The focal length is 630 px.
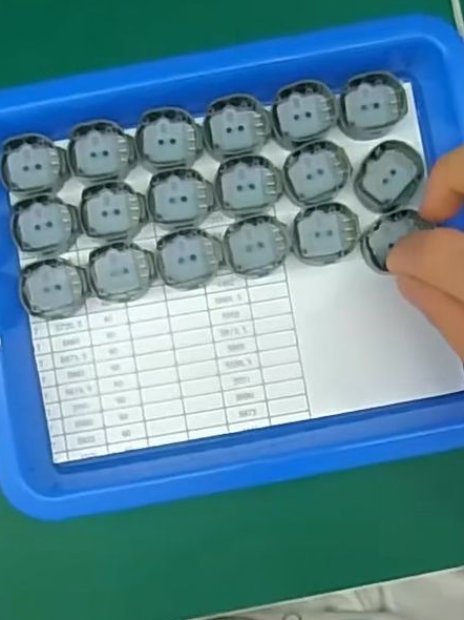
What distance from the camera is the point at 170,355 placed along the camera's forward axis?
27.6cm

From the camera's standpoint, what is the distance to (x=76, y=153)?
269mm

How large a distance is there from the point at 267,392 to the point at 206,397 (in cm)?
2.6

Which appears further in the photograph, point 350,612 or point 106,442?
point 350,612

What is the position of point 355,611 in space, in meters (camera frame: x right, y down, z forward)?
(0.067, 0.165, 0.352)

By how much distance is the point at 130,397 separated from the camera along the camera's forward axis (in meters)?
0.275

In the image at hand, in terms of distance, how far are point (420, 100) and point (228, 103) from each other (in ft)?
0.283

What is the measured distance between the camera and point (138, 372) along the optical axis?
0.275 meters

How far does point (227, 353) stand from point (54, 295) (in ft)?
0.257

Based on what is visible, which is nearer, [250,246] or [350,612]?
[250,246]

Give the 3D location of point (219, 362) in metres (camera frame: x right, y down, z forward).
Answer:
(-0.005, 0.022, 0.276)

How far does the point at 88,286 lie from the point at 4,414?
0.062 m

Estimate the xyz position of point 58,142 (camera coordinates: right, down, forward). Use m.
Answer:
(-0.075, -0.072, 0.270)

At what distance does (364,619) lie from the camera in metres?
0.343

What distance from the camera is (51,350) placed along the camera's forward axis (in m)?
0.274

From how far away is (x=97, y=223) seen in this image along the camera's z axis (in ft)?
0.889

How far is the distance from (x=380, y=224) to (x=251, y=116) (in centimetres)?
7.2

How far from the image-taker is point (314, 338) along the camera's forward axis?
0.909 ft

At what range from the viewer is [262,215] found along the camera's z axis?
10.71 inches

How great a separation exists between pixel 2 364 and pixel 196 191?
0.355 feet

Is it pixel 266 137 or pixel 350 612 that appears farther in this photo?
pixel 350 612
